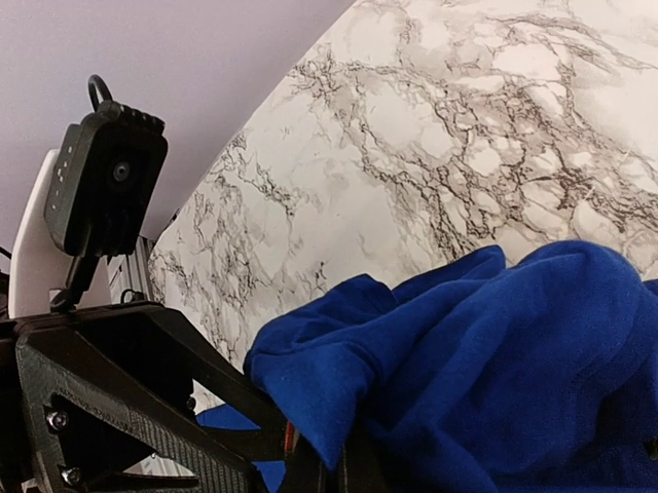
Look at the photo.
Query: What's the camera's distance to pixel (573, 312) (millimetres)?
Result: Maybe 120 mm.
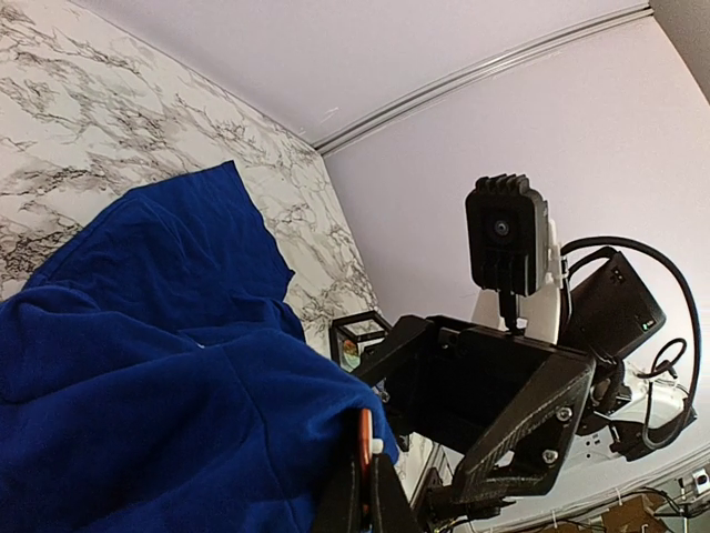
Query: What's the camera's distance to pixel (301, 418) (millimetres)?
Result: Maybe 92 mm.
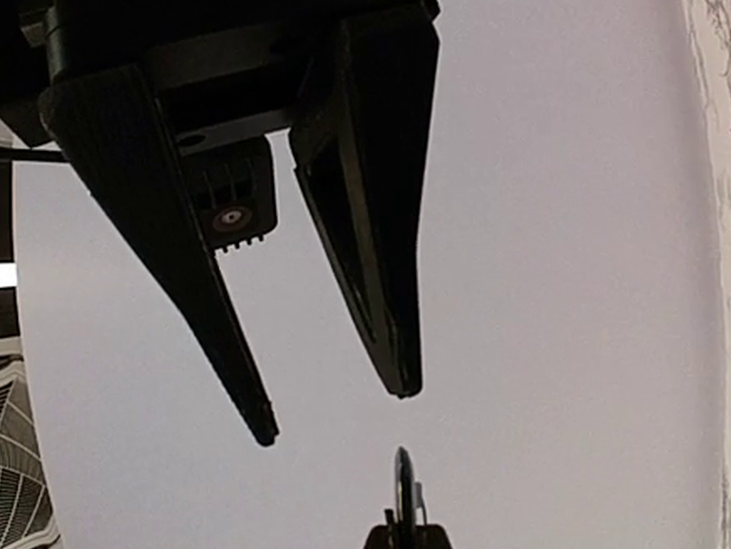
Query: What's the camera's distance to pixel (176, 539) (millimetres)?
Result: Maybe 716 mm.
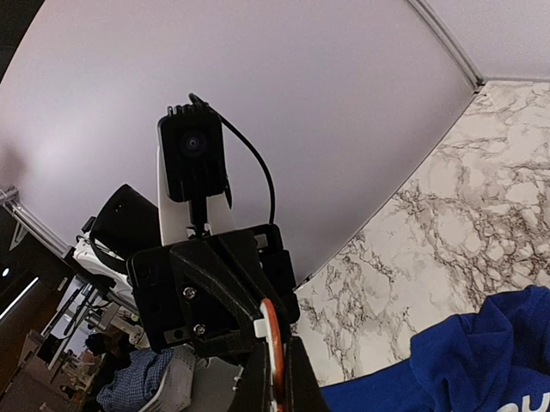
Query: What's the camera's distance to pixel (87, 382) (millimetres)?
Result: Maybe 2269 mm.
